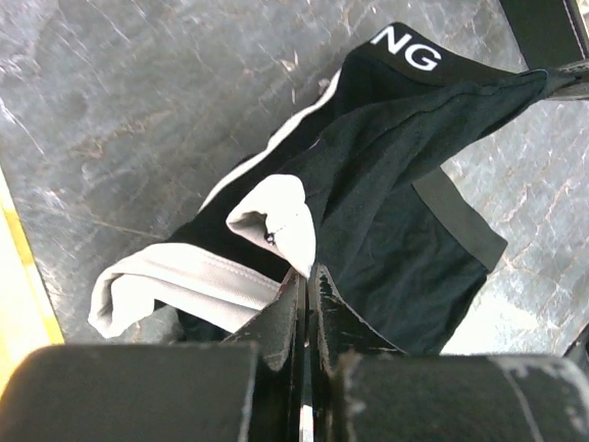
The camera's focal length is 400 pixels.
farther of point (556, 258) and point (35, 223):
point (556, 258)
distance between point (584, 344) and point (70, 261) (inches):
18.9
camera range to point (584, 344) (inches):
16.0
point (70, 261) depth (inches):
7.8
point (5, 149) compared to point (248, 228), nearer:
point (248, 228)
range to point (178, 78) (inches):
8.3
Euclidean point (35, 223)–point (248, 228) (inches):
4.5
